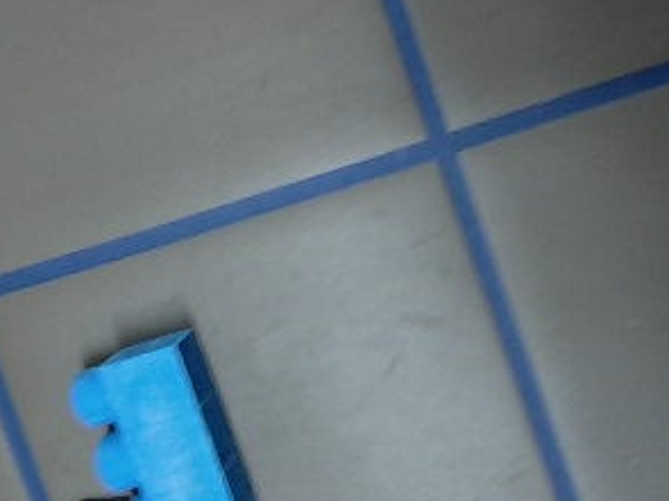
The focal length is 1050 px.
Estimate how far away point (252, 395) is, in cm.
49.6
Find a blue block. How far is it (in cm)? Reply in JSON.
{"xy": [171, 449], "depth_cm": 46.7}
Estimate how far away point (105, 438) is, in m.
0.481
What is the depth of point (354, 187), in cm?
48.6
